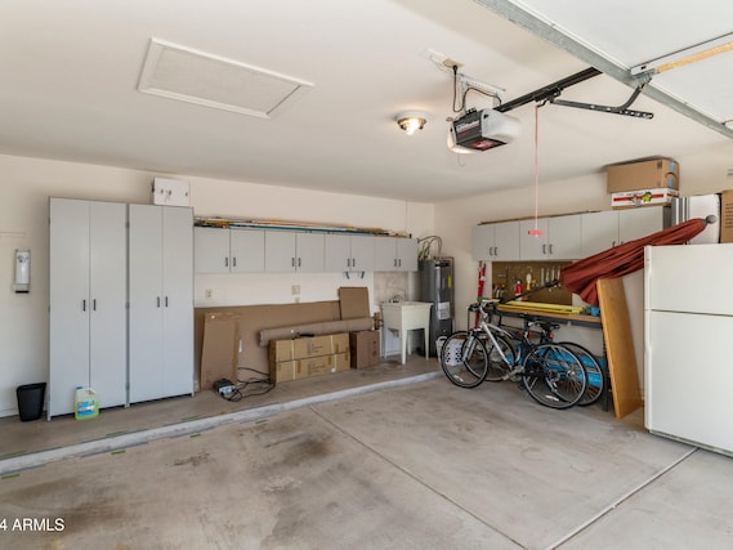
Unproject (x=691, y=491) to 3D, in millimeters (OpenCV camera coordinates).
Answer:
(2192, 1461, 2616)

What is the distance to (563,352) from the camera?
432 centimetres

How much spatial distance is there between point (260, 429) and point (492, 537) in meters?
2.32

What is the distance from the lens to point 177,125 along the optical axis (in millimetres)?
3222

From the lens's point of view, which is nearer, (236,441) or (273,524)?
(273,524)

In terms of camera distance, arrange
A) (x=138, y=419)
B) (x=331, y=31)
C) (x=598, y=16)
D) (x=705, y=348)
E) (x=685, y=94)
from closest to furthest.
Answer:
(x=598, y=16), (x=331, y=31), (x=685, y=94), (x=705, y=348), (x=138, y=419)

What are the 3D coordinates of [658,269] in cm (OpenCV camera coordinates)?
(256, -4, 340)

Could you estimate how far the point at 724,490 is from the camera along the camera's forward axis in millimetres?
2622

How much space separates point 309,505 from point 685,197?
420 centimetres

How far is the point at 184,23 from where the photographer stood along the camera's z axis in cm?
186

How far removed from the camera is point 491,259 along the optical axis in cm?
569

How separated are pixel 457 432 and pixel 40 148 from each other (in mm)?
4694

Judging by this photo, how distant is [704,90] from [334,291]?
4753mm

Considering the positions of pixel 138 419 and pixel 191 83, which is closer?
pixel 191 83

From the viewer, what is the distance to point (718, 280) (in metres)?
3.05

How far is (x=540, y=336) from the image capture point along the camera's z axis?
476cm

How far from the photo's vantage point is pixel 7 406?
13.7 ft

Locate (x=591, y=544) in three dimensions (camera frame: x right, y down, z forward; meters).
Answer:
(1.25, 1.49, 2.16)

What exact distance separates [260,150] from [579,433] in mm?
3930

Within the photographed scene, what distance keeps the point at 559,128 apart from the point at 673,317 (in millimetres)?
1876

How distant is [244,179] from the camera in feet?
17.1

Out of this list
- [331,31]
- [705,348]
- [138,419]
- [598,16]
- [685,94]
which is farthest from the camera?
[138,419]

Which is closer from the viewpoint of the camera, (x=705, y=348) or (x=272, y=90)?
(x=272, y=90)
